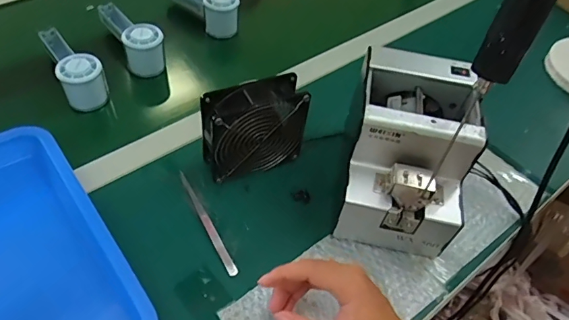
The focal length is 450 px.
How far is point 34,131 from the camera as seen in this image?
0.544 meters

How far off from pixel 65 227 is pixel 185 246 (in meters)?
0.132

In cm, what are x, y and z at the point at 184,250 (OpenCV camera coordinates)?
(-11.1, 10.0, 49.7)

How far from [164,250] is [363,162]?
23.8cm

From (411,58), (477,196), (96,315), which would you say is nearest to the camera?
(96,315)

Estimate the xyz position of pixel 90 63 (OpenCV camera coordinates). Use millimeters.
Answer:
(-260, -129, 603)

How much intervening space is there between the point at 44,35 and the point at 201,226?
40.1cm

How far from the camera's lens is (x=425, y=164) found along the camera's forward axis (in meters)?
0.489

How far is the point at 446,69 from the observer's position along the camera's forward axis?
0.522 metres

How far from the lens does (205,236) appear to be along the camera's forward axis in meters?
0.507

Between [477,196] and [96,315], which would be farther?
[477,196]

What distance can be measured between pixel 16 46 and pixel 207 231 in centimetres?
105.4

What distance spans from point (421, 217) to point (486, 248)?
0.392 ft

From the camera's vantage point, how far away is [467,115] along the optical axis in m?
0.514

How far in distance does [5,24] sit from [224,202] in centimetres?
103.6

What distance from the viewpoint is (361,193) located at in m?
0.475

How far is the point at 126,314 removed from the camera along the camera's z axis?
0.429 metres

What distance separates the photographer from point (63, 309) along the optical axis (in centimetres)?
43.5

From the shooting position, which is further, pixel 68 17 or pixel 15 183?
pixel 68 17

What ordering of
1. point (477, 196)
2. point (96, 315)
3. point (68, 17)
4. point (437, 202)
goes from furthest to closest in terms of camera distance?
point (68, 17) → point (477, 196) → point (437, 202) → point (96, 315)

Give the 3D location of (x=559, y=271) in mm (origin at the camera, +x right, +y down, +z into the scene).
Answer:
(732, 298, 1225)

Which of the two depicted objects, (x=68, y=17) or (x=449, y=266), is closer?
(x=449, y=266)

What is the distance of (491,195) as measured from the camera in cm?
59.2
